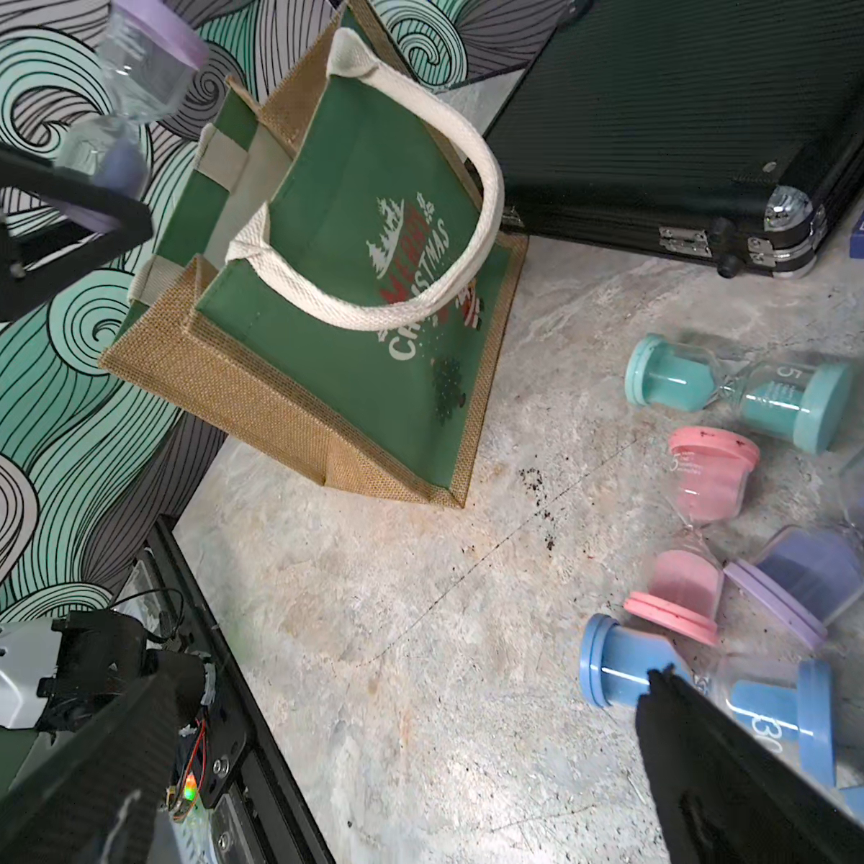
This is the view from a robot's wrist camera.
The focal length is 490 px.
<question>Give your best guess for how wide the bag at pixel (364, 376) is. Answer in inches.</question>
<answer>About 11.1 inches.</answer>
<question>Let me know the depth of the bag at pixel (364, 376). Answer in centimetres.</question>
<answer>Depth: 32.8 centimetres.</answer>
